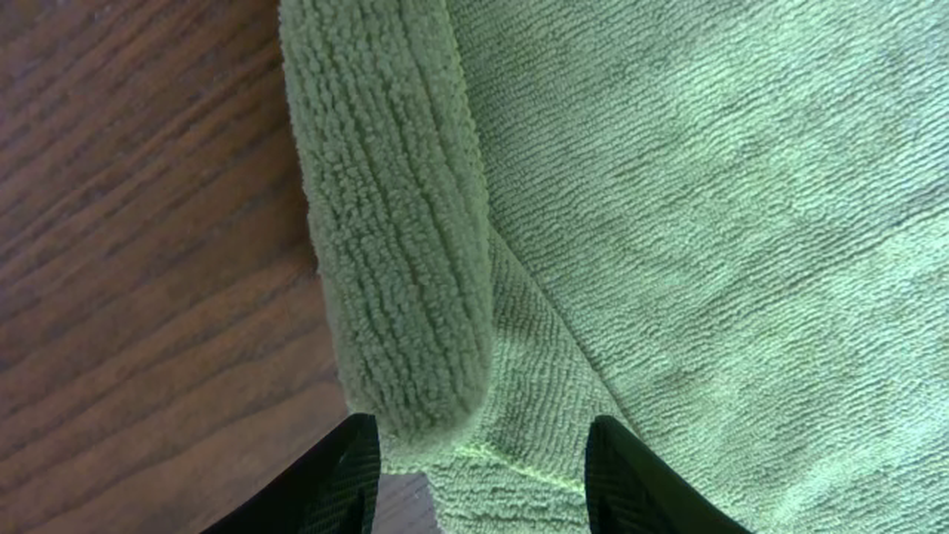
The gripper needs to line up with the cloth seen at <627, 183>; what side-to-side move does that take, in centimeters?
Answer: right: 4.1 cm
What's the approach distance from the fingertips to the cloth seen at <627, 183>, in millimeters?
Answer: about 55 mm
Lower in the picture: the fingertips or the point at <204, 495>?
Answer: the point at <204, 495>
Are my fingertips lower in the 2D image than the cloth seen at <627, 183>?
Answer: yes
